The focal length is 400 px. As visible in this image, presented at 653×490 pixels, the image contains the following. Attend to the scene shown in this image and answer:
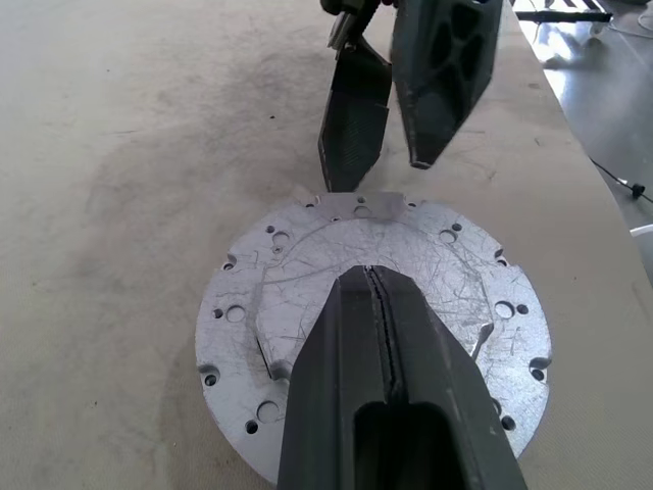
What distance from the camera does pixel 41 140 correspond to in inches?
7.44

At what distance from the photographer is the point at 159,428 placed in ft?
0.377

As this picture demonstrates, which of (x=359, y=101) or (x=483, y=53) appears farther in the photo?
(x=359, y=101)

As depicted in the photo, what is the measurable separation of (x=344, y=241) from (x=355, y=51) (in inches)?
3.54

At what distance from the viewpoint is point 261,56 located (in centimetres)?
24.3

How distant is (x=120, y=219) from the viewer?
6.44 inches

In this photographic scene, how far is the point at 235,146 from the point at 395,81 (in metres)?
0.101

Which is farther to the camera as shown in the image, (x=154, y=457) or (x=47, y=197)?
(x=47, y=197)

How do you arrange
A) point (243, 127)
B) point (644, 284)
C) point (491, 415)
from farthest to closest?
point (243, 127)
point (644, 284)
point (491, 415)

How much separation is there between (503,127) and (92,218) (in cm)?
20.0

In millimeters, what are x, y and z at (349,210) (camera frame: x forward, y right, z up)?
(129, 7, 11)

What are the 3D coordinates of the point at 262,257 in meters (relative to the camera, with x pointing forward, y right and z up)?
(0.118, -0.019, -0.003)

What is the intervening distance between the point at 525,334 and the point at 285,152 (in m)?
0.134

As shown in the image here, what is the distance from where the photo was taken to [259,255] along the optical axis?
11.9 cm

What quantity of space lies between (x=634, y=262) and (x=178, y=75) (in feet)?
0.790

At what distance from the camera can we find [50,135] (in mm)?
192

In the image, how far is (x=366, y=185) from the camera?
180 mm

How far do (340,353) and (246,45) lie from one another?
0.241 m

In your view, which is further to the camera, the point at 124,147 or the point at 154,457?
the point at 124,147

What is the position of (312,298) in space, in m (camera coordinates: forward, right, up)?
(0.107, -0.004, -0.014)

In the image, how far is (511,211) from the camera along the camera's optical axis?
0.172m

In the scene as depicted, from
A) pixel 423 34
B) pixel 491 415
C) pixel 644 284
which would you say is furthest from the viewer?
pixel 644 284

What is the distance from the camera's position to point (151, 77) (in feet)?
0.738
